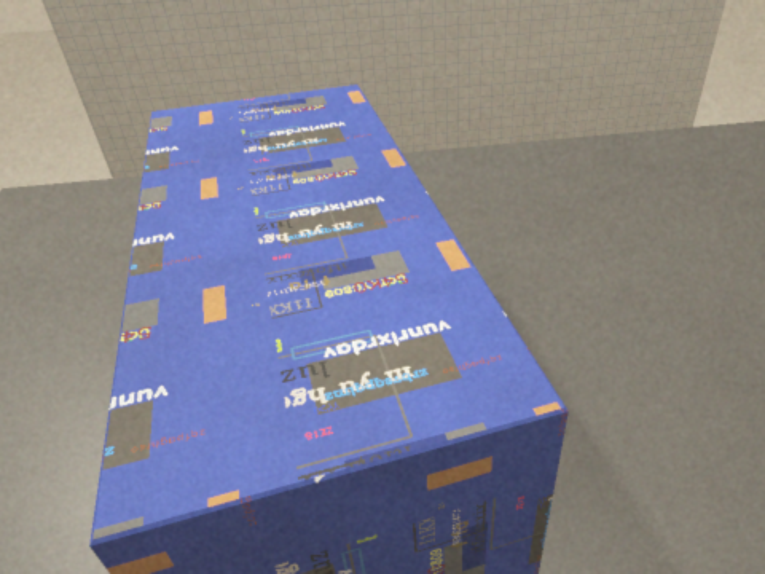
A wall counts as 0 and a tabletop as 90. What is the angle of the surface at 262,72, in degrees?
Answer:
0 degrees
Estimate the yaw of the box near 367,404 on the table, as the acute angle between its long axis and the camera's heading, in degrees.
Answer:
11 degrees
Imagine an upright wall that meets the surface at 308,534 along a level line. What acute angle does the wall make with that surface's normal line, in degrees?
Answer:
90 degrees
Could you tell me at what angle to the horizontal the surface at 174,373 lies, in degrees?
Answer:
0 degrees
